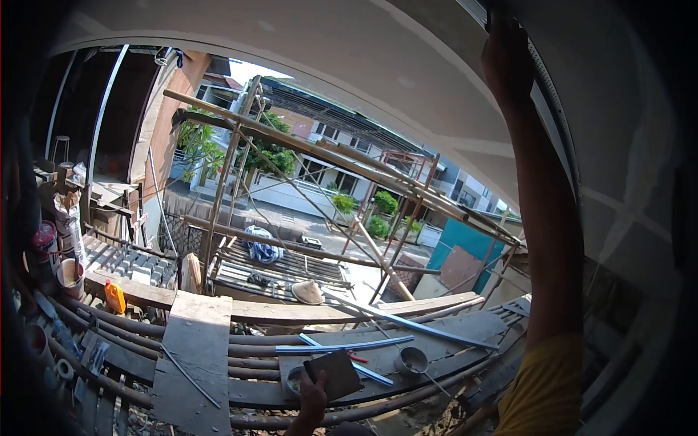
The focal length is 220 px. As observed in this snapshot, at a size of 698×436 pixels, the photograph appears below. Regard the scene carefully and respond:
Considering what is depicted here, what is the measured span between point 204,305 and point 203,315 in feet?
0.234

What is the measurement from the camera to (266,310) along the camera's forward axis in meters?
1.162

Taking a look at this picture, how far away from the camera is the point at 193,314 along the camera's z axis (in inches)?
34.31

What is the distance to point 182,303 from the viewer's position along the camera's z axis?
0.881 meters

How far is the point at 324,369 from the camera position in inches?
16.56

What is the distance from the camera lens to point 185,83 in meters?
2.453

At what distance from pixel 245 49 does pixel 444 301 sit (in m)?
2.454

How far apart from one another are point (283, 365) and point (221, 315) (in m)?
0.421

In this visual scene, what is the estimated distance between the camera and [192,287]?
112.71 inches

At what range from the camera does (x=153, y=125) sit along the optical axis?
2.022 m

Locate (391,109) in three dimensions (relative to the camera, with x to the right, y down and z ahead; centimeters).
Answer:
(24.8, -63.6, 117.9)

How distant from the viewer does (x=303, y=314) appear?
1237 millimetres

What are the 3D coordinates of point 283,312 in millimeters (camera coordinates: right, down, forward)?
(-389, 550, 1195)

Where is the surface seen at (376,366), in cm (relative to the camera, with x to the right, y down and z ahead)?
(14.2, 77.7, 99.1)

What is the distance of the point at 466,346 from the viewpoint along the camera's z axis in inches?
53.01
